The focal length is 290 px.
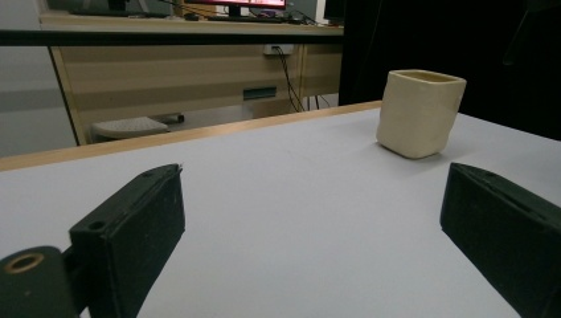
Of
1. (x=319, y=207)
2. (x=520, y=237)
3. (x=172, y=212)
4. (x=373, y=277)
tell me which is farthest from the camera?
(x=319, y=207)

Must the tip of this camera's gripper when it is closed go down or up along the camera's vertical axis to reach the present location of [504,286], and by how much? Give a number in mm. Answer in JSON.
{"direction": "down", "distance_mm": 25}

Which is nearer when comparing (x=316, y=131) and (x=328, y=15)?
(x=316, y=131)

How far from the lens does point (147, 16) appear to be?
1.375 metres

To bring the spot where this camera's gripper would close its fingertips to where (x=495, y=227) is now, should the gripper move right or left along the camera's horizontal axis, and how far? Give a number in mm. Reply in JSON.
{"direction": "right", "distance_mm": 47}

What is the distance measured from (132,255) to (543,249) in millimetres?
91

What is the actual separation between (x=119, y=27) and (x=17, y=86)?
0.428m

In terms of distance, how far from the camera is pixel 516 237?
0.068m

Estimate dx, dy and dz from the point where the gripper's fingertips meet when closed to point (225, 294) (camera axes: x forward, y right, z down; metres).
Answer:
(0.083, -0.048, 0.085)

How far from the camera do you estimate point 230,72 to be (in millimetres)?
1493

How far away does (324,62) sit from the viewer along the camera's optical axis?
68.04 inches

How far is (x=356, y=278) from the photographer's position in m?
0.213

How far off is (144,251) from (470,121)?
0.657 meters

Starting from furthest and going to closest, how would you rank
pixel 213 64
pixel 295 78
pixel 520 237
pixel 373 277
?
pixel 295 78
pixel 213 64
pixel 373 277
pixel 520 237

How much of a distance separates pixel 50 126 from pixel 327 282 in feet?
4.518

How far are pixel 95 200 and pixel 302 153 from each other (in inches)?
9.90

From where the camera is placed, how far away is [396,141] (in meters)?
0.404

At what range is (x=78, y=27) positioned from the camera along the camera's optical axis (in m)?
1.068

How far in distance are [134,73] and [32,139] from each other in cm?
47.5

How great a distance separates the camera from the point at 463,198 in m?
0.086

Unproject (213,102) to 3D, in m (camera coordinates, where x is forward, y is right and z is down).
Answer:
(1.528, -0.358, -0.300)

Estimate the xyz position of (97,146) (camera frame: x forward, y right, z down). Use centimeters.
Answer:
(43.3, -27.9, -1.9)

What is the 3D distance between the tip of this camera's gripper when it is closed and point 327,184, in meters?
0.224

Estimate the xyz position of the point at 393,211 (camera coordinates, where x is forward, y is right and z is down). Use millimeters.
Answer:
(292, 115, 53)

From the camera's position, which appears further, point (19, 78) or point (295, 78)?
point (295, 78)

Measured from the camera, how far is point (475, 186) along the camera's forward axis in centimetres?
8.2

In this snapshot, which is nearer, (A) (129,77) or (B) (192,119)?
(A) (129,77)
